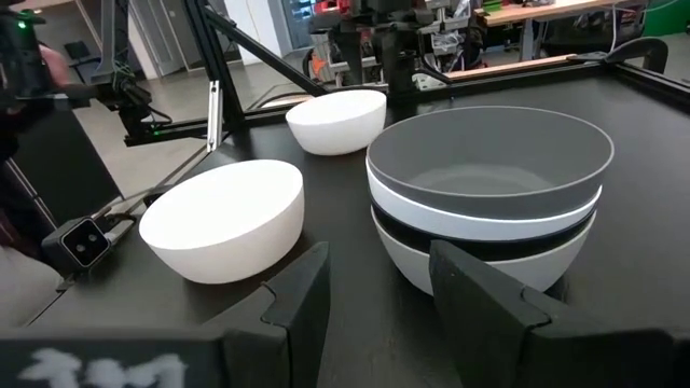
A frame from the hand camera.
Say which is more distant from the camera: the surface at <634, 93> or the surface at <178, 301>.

The surface at <634, 93>.

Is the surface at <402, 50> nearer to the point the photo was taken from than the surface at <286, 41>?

Yes.

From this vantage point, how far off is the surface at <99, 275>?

Around 14.4 inches.

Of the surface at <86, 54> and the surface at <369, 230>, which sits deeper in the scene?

The surface at <86, 54>.

